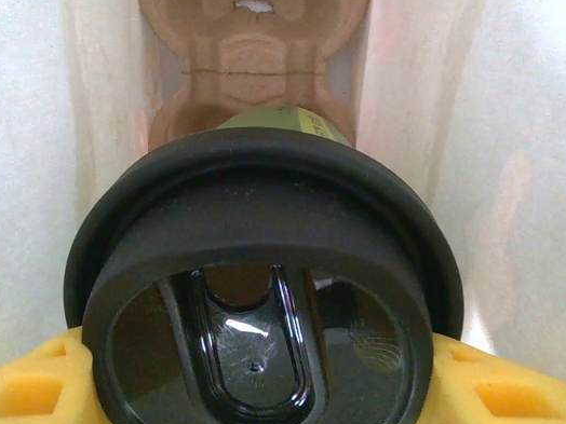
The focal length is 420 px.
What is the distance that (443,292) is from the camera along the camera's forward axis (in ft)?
0.300

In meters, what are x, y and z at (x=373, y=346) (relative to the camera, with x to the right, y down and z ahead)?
(0.017, 0.025, 0.079)

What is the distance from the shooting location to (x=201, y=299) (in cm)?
7.8

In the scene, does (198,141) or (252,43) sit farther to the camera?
(252,43)

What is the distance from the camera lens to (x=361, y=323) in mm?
77

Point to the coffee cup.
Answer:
(259, 300)

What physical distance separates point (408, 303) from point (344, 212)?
0.019 m

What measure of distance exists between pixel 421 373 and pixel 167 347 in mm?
47

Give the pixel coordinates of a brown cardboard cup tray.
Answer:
(250, 42)

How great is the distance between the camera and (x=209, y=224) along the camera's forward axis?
0.069m

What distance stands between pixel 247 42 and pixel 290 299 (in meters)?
0.152

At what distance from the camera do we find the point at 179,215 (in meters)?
0.074

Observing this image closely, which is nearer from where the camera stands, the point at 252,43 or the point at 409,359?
the point at 409,359

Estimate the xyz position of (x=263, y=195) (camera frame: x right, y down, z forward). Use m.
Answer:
(-0.004, -0.003, 0.075)

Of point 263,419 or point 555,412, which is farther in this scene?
point 263,419

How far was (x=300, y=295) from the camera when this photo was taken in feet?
0.244

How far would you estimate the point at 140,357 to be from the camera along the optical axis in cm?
8.0

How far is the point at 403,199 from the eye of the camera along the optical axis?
0.081m
